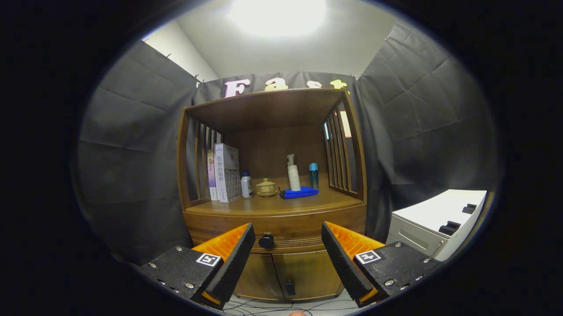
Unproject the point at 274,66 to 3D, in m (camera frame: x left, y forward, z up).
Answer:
(0.210, 2.108, 2.122)

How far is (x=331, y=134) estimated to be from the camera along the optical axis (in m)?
0.588

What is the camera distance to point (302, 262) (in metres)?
0.338

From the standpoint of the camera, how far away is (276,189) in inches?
27.89

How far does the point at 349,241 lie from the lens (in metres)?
0.095

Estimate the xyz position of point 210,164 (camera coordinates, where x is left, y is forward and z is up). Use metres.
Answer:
(0.315, 0.546, -0.003)

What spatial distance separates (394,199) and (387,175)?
23.0 centimetres

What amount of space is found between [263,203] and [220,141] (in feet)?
1.511

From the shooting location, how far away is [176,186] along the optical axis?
32.41 inches

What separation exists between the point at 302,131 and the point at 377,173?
34.33 inches

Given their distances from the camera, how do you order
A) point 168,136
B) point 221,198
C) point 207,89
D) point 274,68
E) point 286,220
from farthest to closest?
point 274,68, point 207,89, point 168,136, point 221,198, point 286,220

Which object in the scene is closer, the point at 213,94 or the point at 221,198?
the point at 221,198

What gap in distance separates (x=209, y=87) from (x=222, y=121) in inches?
49.08

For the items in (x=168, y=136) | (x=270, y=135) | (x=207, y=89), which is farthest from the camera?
(x=207, y=89)

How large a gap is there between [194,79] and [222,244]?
194.7 cm

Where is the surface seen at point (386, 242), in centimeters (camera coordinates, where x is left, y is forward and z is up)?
(-46.0, 43.1, -41.4)

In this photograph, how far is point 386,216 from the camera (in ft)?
3.013

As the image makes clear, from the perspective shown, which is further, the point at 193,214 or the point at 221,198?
the point at 221,198

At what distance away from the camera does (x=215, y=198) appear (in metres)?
0.532

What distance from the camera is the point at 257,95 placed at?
39.6 cm

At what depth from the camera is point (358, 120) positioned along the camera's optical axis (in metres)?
1.313

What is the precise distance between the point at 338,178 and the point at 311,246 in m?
0.325

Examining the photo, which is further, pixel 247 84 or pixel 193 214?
pixel 247 84
